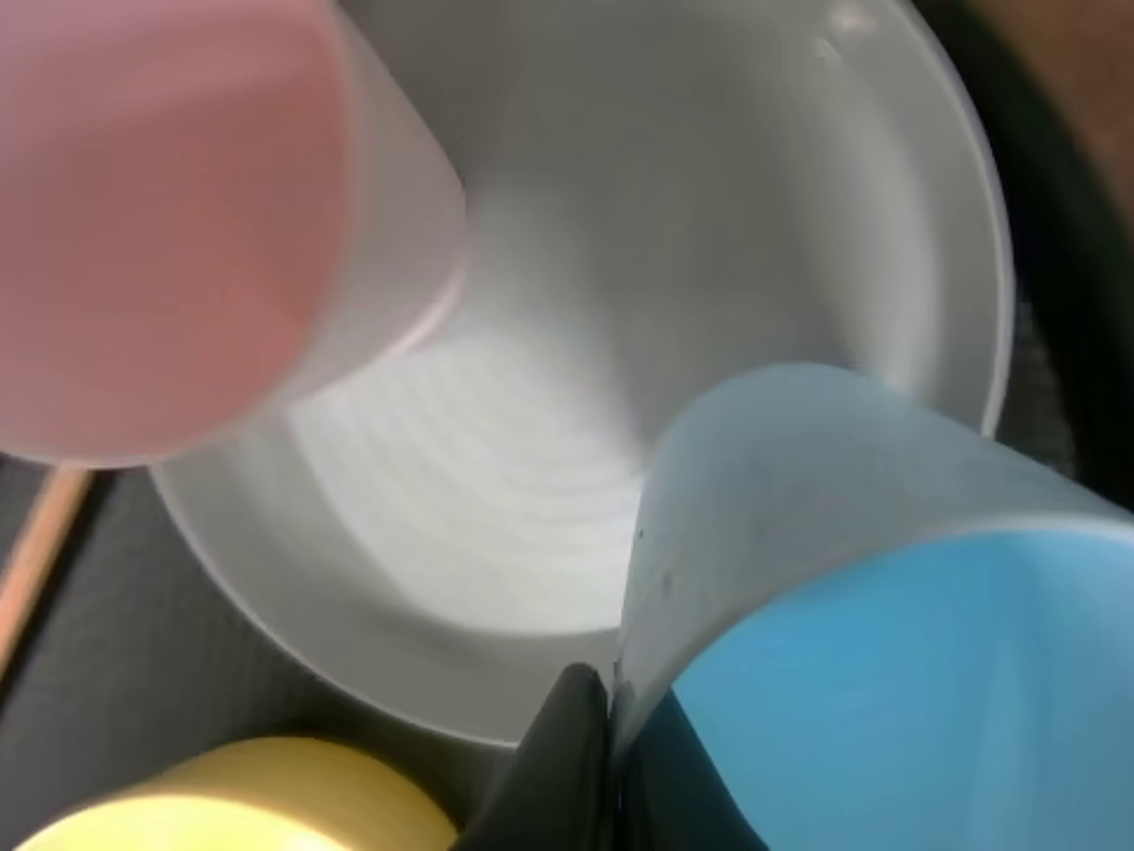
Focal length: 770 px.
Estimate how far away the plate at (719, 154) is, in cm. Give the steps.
True span ≈ 18.8 cm
Edges: (189, 541), (937, 48)
Span in the image = √((937 − 189)² + (541 − 48)²) = 896 px
Distance = focal length × true span ÷ span in the image = 770 × 18.8 ÷ 896 = 16.2 cm
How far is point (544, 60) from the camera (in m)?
0.171
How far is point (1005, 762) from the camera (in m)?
0.104
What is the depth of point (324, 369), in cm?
11.2
